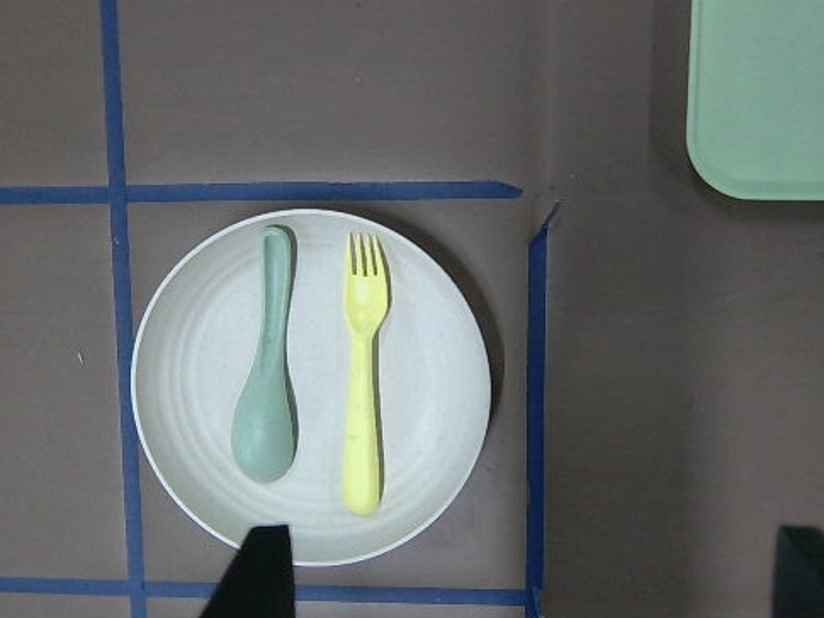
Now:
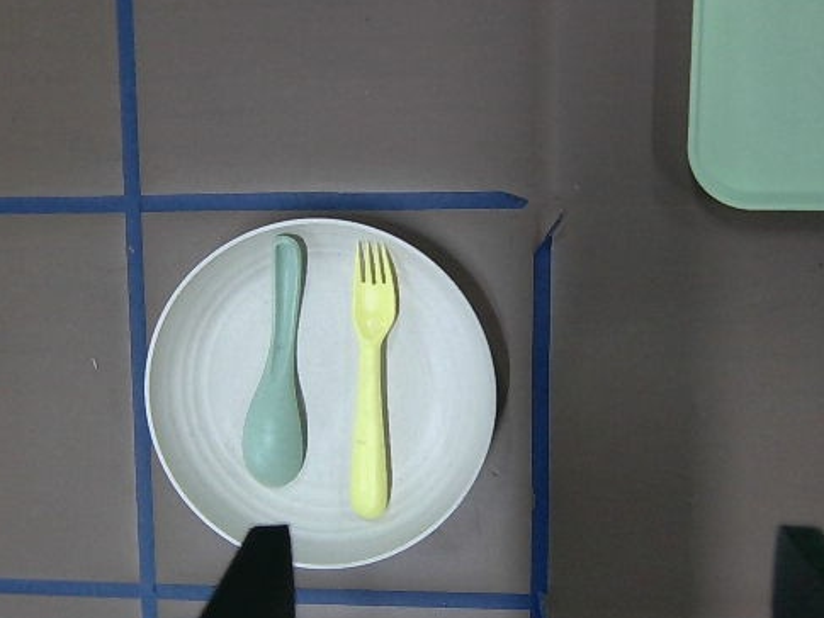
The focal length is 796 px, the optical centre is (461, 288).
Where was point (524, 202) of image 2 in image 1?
[518, 192]
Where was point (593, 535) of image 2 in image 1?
[589, 531]
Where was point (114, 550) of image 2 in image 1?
[102, 548]
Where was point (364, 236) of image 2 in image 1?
[355, 227]
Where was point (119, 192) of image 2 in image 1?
[104, 182]
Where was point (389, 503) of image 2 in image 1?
[382, 499]
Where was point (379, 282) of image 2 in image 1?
[371, 274]
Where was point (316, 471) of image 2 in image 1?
[307, 466]
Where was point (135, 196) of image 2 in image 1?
[119, 186]
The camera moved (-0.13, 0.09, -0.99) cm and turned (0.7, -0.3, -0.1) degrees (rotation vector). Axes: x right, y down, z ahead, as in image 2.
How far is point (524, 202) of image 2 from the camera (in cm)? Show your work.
In image 1: (518, 192)
Lens distortion: small
With the camera's turn undone = (518, 192) rotated by (-0.7, 0.3, 0.1) degrees = (522, 202)
Parallax in x = 522 - 524 = -2 px, too small to triangulate
Depth ~ 45.8 cm
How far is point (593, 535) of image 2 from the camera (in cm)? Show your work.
In image 1: (589, 531)
Lens distortion: small
With the camera's turn undone = (589, 531) rotated by (-0.7, 0.3, 0.1) degrees = (593, 542)
Parallax in y = 542 - 535 = 7 px, too small to triangulate
Depth ~ 47.6 cm
